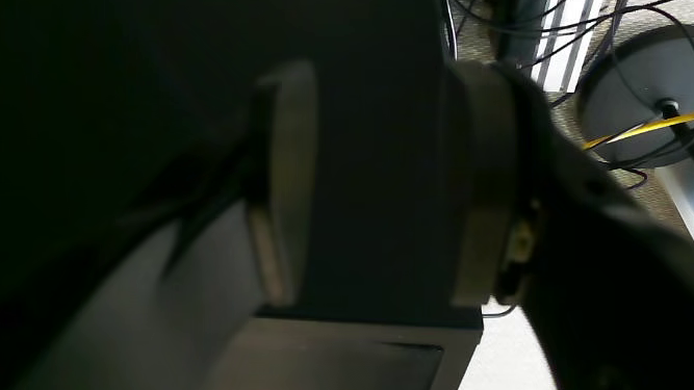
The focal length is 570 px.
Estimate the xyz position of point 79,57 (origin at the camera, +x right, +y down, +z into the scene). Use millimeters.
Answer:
(-155, -81, 335)

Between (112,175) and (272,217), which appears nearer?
(272,217)

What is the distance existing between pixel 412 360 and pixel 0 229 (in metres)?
0.185

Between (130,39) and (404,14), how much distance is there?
18.8 cm

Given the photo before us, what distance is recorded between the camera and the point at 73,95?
31.4 cm

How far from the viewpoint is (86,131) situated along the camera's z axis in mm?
297

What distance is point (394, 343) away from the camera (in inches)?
9.69

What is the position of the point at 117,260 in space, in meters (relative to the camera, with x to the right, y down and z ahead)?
(-0.028, 0.008, 0.072)

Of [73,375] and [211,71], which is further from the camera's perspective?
[211,71]

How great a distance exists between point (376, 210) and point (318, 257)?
0.125ft

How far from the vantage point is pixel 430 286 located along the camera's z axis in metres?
0.246

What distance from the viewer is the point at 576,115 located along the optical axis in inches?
26.64

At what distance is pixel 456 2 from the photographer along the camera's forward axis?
0.567 m

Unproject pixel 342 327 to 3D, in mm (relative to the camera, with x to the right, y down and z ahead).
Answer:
(-1, 53, 237)

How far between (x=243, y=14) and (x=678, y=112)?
54.3 centimetres

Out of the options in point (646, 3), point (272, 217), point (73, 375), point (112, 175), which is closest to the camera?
point (73, 375)

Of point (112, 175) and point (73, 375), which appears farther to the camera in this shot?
point (112, 175)

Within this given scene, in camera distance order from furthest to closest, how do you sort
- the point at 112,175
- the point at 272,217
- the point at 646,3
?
the point at 646,3 > the point at 112,175 > the point at 272,217

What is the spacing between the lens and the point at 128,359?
0.234 ft

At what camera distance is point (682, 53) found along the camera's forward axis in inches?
23.85

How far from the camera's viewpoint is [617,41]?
0.609m

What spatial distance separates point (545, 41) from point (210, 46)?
0.394 meters

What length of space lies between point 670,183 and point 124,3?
670 millimetres
